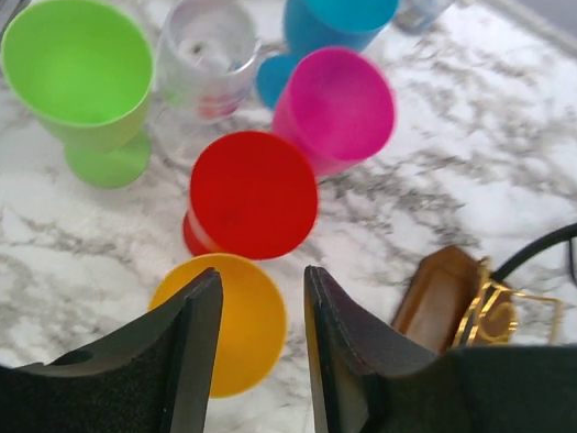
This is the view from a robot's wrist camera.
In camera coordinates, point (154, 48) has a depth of 17 in.
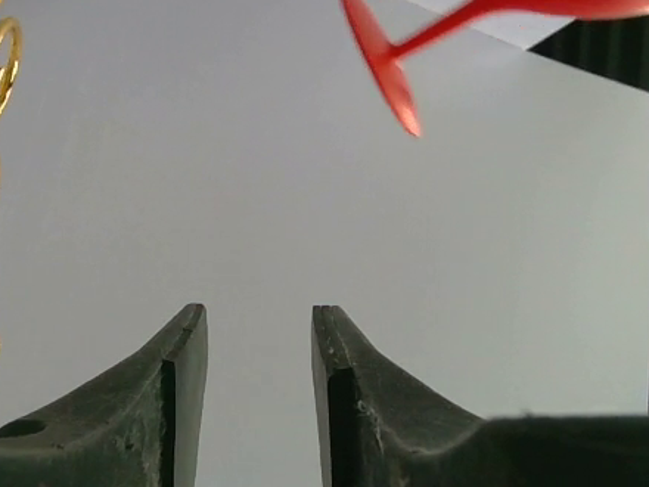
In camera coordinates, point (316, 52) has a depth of 33 in.
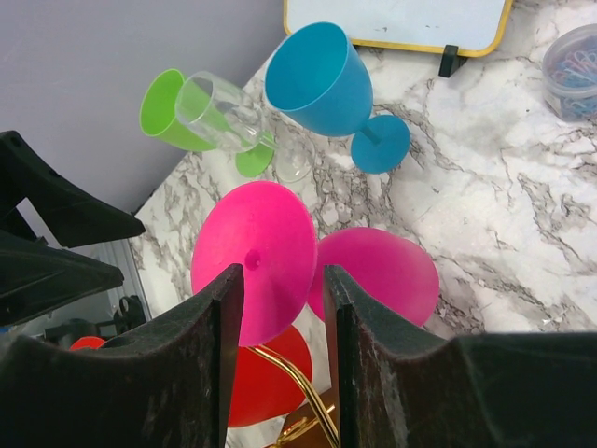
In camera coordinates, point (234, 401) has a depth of 10 in.
